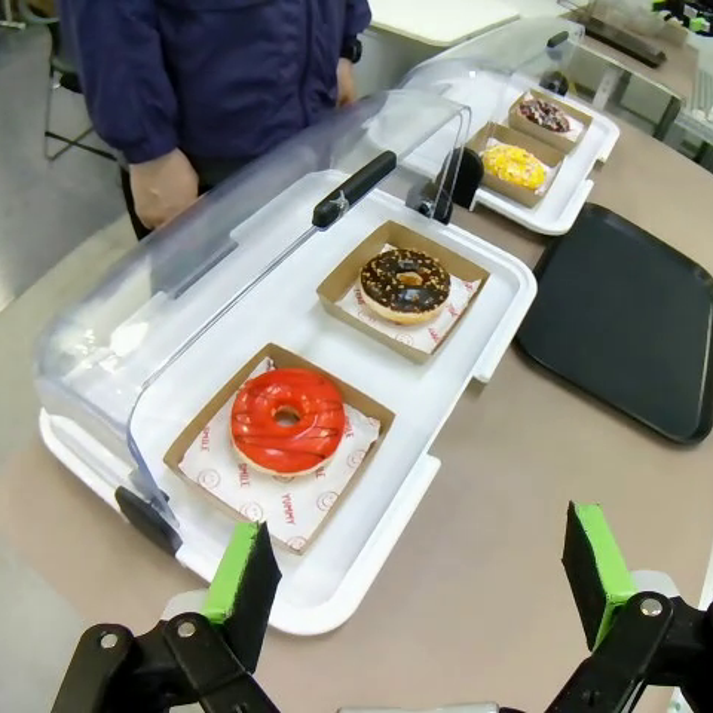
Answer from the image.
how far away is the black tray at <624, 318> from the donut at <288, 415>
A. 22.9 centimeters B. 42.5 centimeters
B.

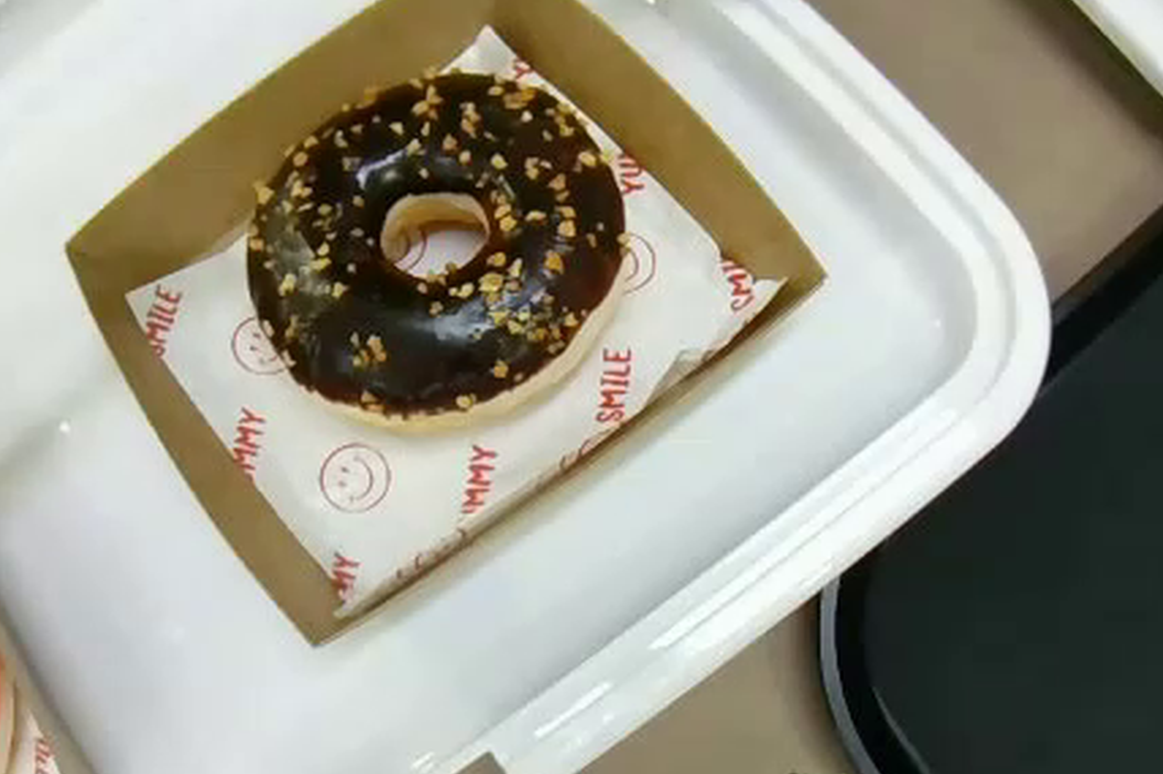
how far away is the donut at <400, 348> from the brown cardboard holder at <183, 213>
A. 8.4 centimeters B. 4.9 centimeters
A.

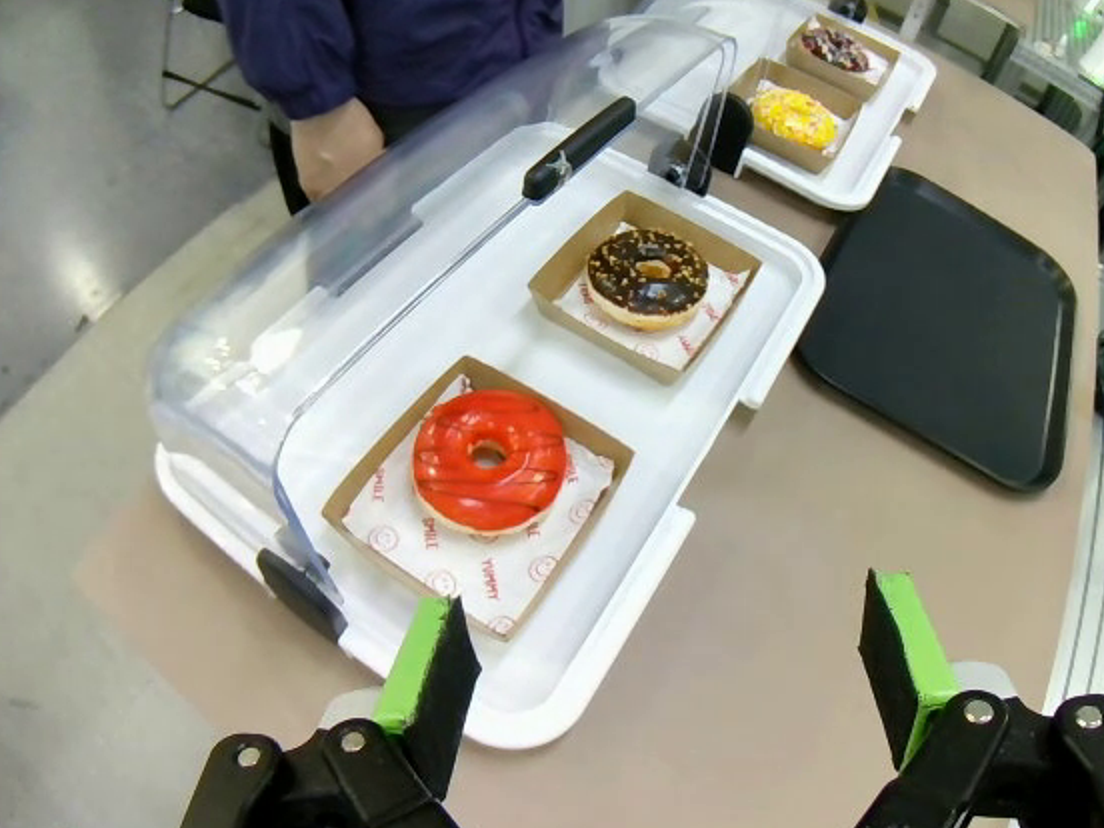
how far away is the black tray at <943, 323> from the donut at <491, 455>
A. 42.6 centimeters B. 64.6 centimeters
A.

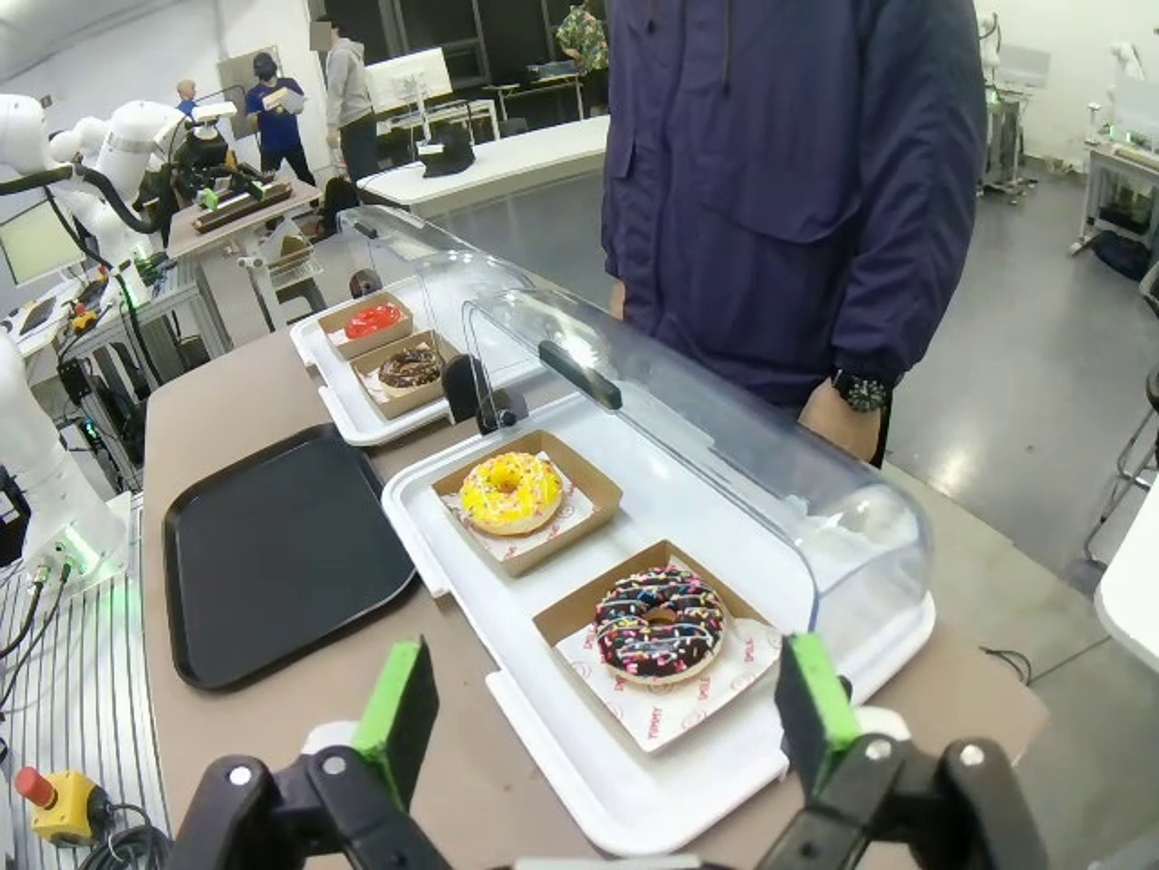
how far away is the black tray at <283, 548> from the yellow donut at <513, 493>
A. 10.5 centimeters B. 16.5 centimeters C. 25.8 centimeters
C.

